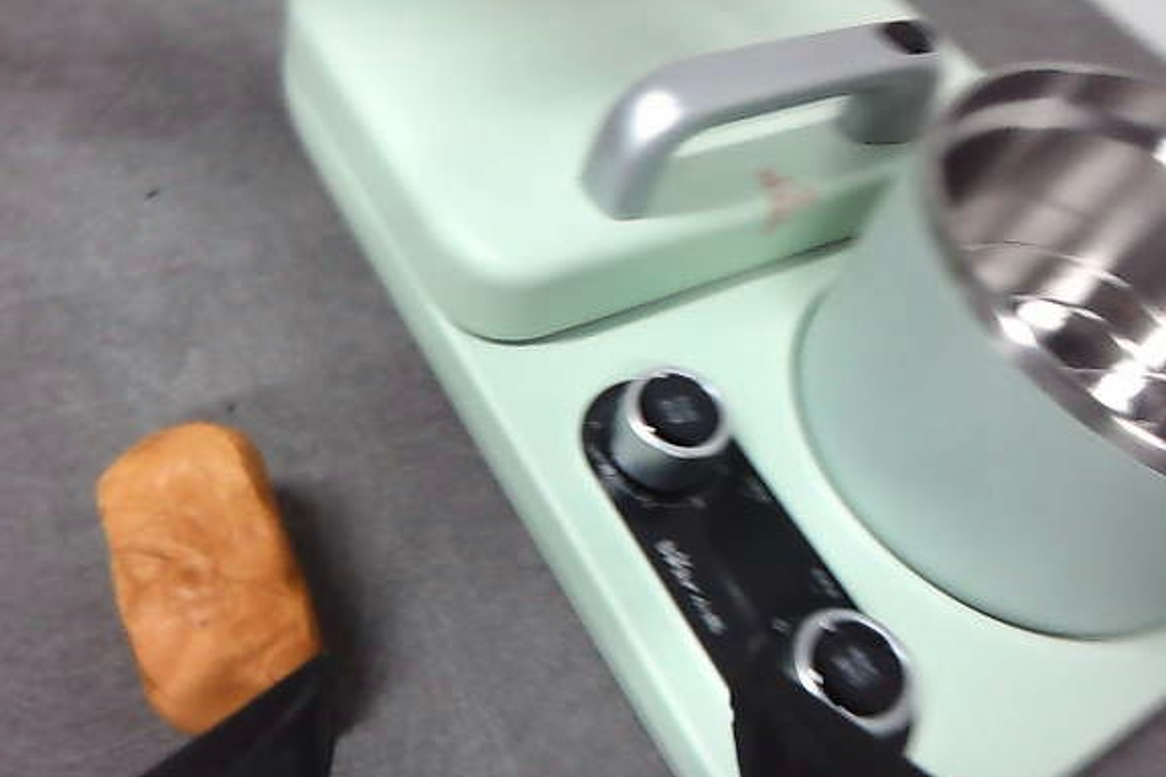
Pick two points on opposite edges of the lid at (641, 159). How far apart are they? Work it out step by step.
Actual span: about 19.2 cm
Edge pixels: (347, 159), (891, 159)
Apparent span = 891 - 347 = 544 px
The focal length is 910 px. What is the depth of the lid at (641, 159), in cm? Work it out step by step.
Distance from the camera = focal length * actual span / apparent span = 910 * 19.2 / 544 = 32.1 cm
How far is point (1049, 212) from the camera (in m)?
0.293
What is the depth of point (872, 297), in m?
0.265
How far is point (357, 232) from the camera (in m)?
0.339
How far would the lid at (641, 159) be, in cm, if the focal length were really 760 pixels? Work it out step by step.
Distance from the camera = focal length * actual span / apparent span = 760 * 19.2 / 544 = 26.8 cm
